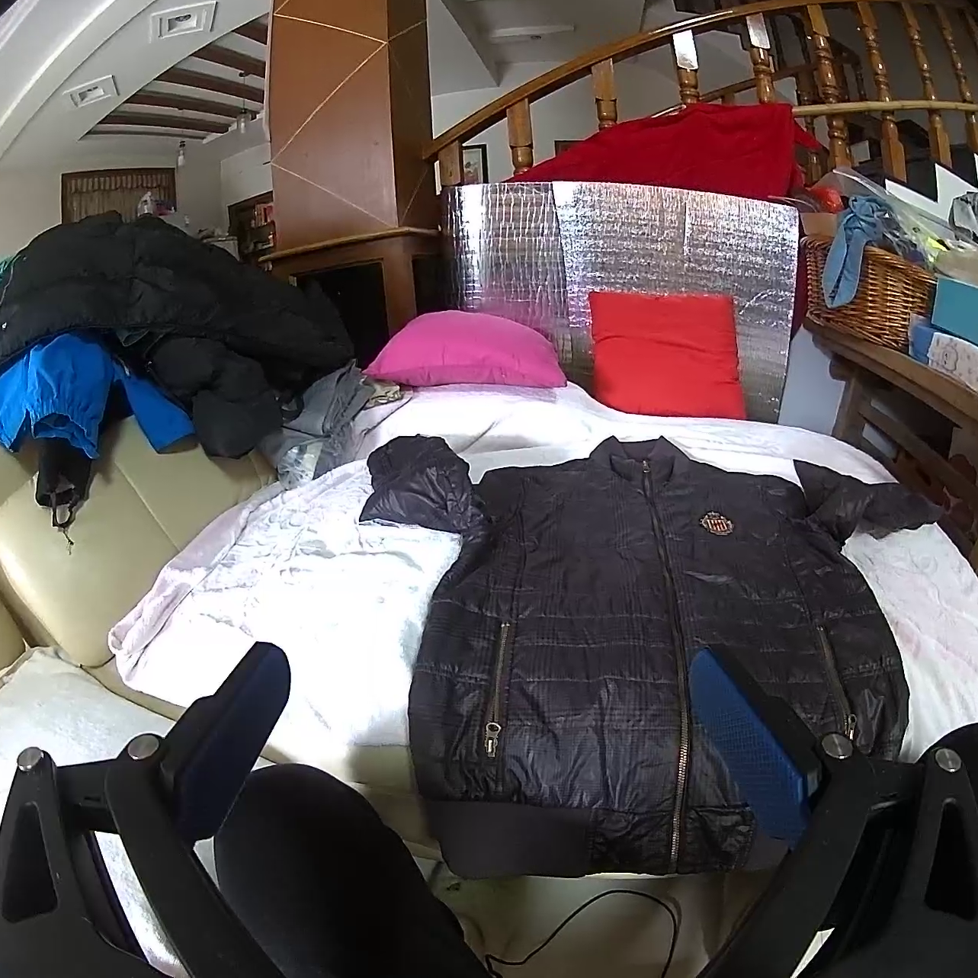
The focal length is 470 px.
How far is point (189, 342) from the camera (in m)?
0.579
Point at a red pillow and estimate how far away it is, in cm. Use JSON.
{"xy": [665, 357], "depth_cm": 107.7}
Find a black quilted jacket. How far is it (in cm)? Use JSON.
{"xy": [559, 748], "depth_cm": 34.2}
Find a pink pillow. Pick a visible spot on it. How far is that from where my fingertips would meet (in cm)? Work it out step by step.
Where the fingertips would meet: pixel (486, 631), depth ≈ 13.1 cm
Pink pillow: pixel (445, 346), depth ≈ 90.1 cm
Forward = object depth - fingertip depth = 90.1 - 13.1 = 77.0 cm
Right of the fingertips ≈ -8.4 cm
Down from the fingertips ≈ -36.2 cm
Total distance = sqrt(forward^2 + right^2 + down^2) = sqrt(77.0^2 + (-8.4)^2 + (-36.2)^2) = 85.5 cm
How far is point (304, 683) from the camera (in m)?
0.421
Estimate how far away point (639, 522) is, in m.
0.587
